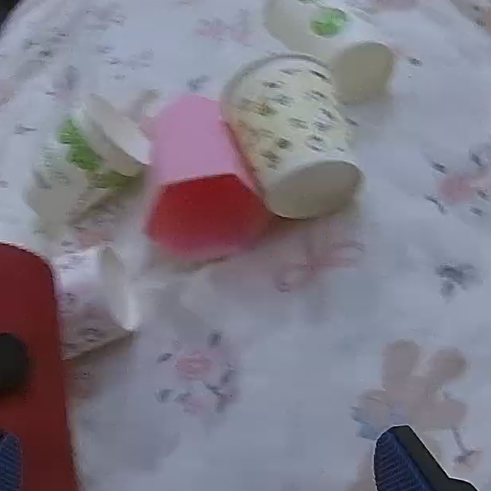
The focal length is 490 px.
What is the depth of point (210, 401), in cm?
25.1
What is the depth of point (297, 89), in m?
0.23
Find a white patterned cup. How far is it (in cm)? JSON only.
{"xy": [316, 14], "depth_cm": 25.8}
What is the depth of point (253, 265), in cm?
27.4
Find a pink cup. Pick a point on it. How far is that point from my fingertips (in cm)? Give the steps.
Where the fingertips would meet: pixel (201, 434), depth ≈ 12.9 cm
Pink cup: pixel (206, 211), depth ≈ 25.4 cm
Forward = object depth - fingertip depth = 25.4 - 12.9 = 12.5 cm
Right of the fingertips ≈ 0.4 cm
Down from the fingertips ≈ -8.3 cm
Straight-line distance = √(forward² + right² + down²) = √(12.5² + 0.4² + (-8.3)²) = 15.0 cm
